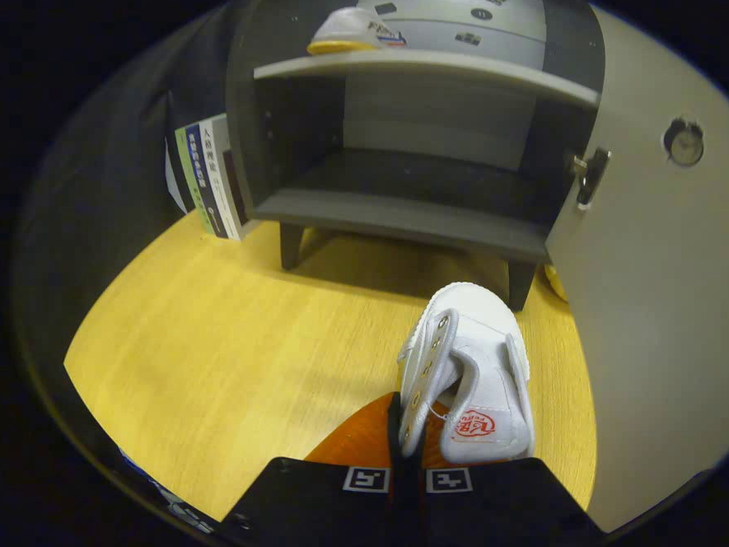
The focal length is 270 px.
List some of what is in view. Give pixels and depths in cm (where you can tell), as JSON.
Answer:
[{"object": "white shoe", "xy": [473, 370]}, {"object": "shoe cabinet", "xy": [404, 206], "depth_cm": 30.4}]

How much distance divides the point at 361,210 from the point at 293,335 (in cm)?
18.8

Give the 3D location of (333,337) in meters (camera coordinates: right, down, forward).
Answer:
(-0.039, 0.086, 0.312)

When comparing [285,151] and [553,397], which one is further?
[285,151]

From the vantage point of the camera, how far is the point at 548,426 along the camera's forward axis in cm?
19.4

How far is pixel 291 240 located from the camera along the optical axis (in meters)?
0.378

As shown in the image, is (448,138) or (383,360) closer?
(383,360)

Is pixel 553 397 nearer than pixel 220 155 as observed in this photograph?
Yes

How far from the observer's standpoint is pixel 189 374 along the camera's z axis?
0.927 ft

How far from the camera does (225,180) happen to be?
402 mm

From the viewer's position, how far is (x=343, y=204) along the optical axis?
31.0cm

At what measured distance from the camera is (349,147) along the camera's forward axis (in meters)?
0.497

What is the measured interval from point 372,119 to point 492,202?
1.037 ft

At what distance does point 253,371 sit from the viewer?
0.932ft

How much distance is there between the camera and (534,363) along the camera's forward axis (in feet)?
0.833

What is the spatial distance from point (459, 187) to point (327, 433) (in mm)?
387

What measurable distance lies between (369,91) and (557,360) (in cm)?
60.0

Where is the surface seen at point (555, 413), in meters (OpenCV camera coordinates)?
(0.203, 0.177, 0.202)
